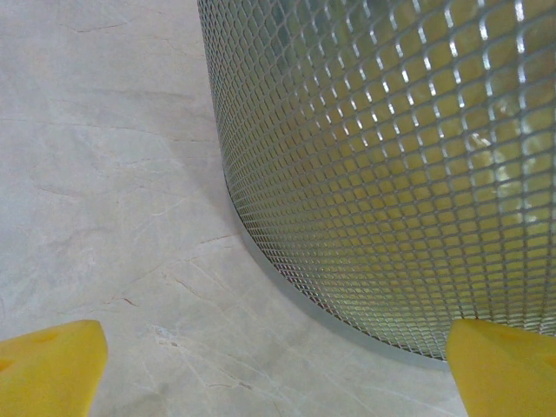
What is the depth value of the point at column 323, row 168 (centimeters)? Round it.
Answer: It's 9 cm away.
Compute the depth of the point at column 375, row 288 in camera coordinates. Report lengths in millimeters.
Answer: Somewhere near 108 mm.
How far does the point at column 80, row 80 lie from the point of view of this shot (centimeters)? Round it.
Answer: 23 cm or so.
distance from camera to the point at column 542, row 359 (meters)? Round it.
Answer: It's roughly 0.07 m from the lens.
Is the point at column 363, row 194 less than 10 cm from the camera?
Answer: Yes.
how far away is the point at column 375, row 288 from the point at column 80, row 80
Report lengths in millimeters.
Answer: Close to 229 mm.
